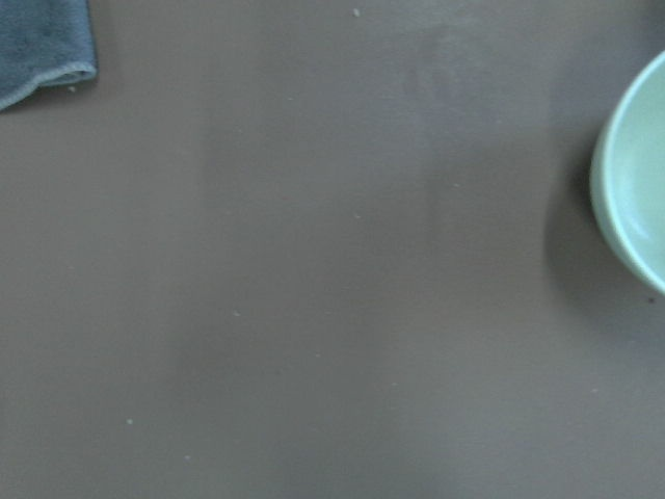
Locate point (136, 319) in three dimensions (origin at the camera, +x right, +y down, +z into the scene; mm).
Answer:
(-121, 44, 296)

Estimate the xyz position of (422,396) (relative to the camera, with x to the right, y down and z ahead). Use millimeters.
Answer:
(51, 86, 279)

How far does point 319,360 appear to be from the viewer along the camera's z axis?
0.28 metres

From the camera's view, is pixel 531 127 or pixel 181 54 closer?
pixel 531 127

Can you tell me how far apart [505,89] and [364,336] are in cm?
16.4

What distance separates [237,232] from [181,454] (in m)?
0.14

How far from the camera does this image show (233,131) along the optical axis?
290 millimetres

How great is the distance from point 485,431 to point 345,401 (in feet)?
0.27

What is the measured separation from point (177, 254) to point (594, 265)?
0.24 meters

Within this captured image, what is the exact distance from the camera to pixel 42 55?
0.29 metres

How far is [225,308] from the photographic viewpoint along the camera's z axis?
0.952 ft

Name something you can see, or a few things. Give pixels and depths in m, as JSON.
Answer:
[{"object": "green bowl", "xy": [634, 199], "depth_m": 0.259}]

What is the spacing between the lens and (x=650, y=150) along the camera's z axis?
0.26m

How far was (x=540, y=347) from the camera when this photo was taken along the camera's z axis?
0.895 ft

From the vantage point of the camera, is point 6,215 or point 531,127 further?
point 6,215

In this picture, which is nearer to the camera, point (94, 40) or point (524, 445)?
point (524, 445)

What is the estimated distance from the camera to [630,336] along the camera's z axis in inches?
10.56

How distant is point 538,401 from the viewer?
0.27 metres
